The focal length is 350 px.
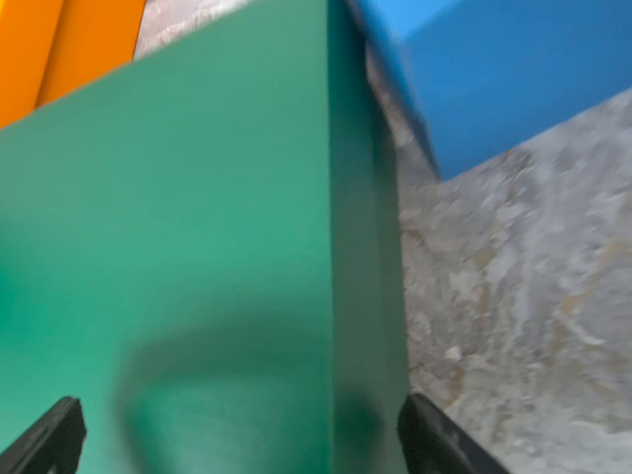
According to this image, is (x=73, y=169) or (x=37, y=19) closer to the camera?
(x=73, y=169)

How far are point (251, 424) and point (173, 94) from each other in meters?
0.10

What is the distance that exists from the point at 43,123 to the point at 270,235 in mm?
142

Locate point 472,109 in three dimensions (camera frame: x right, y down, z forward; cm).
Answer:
(5.3, -4.2, 13.5)

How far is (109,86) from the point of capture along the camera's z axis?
13.3 cm

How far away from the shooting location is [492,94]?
13.2 centimetres

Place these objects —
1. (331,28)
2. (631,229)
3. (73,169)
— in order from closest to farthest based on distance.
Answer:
(331,28), (73,169), (631,229)

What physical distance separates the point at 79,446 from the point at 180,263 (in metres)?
0.05

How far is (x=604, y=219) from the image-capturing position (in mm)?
170

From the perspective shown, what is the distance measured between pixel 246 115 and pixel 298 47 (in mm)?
24

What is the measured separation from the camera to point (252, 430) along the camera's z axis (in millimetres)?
86

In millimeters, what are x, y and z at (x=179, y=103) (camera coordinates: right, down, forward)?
(-48, -44, 115)

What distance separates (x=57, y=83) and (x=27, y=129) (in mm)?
149

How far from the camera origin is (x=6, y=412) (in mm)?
121

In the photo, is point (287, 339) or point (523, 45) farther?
point (523, 45)

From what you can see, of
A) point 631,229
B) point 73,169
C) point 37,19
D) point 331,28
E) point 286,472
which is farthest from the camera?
point 37,19

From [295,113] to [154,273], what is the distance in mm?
63

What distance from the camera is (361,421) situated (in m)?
0.10

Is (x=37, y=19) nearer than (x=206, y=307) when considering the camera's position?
No

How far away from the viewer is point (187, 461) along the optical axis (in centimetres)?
9.0

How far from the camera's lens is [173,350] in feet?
0.32

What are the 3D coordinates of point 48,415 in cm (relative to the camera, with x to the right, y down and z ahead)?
(-6.4, 4.0, 7.6)

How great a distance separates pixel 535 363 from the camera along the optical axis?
170 millimetres
